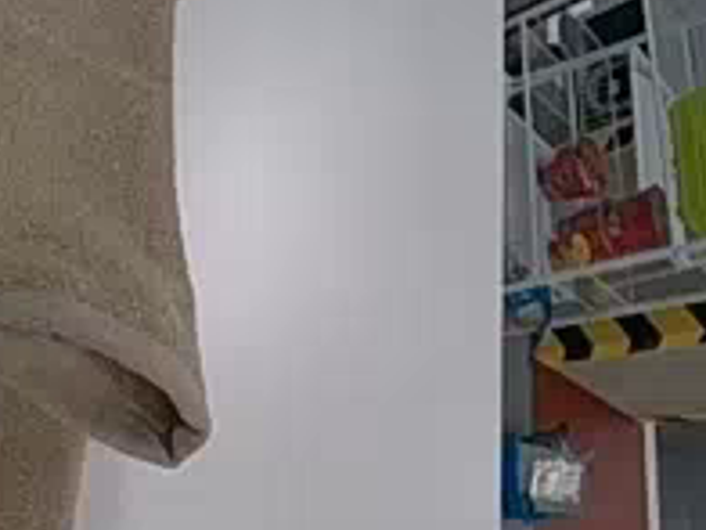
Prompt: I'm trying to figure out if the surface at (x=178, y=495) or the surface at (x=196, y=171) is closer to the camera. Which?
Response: the surface at (x=178, y=495)

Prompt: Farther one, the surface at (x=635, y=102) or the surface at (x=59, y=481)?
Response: the surface at (x=635, y=102)

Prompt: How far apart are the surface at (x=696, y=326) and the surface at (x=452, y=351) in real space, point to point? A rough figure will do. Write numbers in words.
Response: one thousand eight hundred seventy-three millimetres

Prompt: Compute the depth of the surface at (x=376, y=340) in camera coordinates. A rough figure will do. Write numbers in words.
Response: five hundred ten millimetres

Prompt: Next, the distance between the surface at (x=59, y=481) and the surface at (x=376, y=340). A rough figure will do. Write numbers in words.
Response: two hundred sixty-one millimetres

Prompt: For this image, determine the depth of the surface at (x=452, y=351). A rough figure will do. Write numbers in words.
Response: five hundred seventy-seven millimetres

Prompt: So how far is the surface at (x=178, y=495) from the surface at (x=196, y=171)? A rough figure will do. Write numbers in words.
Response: one hundred seventy-one millimetres

